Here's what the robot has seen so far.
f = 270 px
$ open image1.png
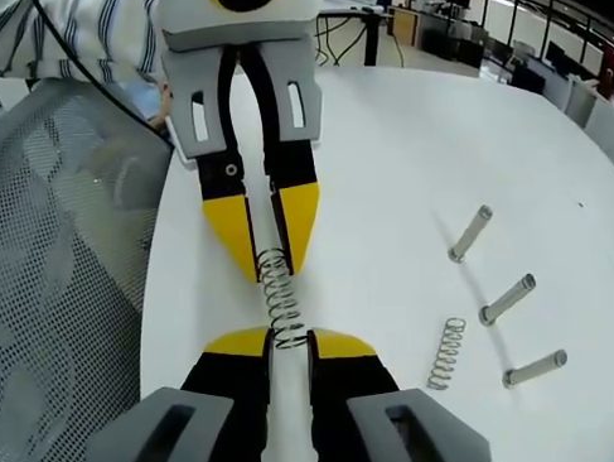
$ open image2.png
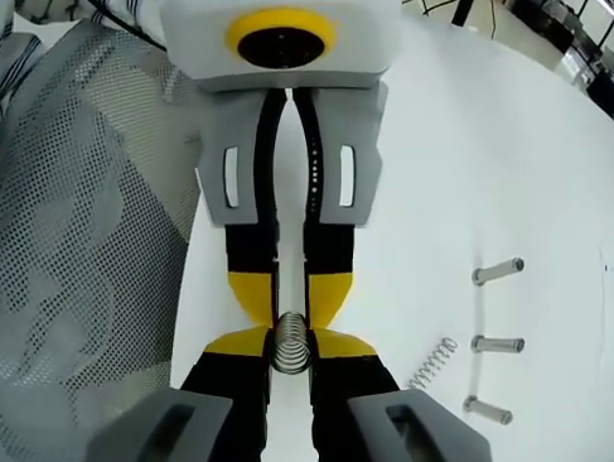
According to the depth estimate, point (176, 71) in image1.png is 106 mm from the camera.
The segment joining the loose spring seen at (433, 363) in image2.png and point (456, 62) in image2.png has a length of 413 mm.
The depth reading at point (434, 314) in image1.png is 178 mm.
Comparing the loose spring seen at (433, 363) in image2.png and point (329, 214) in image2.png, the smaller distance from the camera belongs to point (329, 214) in image2.png.
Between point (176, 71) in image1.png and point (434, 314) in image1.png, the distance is 227 mm.
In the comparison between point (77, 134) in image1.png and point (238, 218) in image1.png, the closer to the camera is point (238, 218) in image1.png.
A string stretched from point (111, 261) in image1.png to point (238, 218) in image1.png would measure 160 mm.
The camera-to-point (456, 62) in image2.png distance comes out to 312 mm.
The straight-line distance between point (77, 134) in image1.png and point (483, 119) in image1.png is 610 mm.
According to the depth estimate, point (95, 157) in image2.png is 161 mm from the camera.
